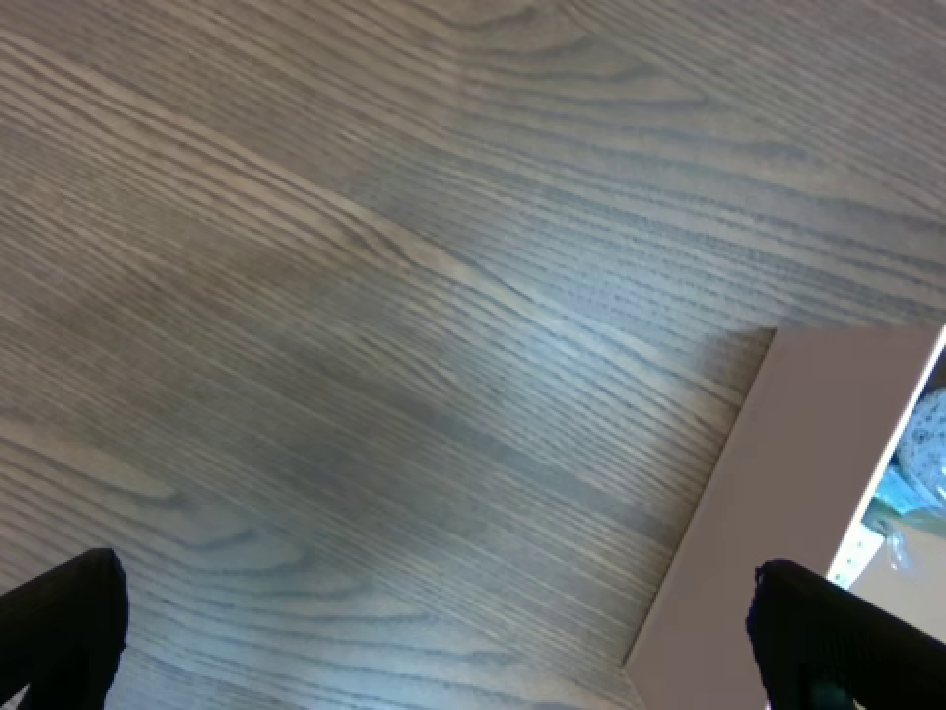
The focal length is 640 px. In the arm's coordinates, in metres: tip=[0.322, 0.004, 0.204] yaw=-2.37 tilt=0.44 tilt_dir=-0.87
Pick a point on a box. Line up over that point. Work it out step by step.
Box: pixel (842, 377)
Where the gripper would land: (429, 420)
Gap right in the picture ≈ 0.160 m
Gap up in the picture ≈ 0.024 m
Picture right, in the arm's axes = (cos(yaw), sin(yaw)) = (cos(-2.37), sin(-2.37)) = (-0.717, -0.697)
Picture up, in the arm's axes = (-sin(yaw), cos(yaw)) = (0.697, -0.717)
Move = gap right × picture right + gap up × picture up = 0.160 × (-0.717, -0.697) + 0.024 × (0.697, -0.717) = (-0.098, -0.129) m
Target = tip + move = (0.322, 0.004) + (-0.098, -0.129) = (0.224, -0.125) m
Distance to move = √((-0.098)² + (-0.129)²) = 0.162 m
Lined up already (within 0.02 m)? 0.162 ≥ 0.02, so no
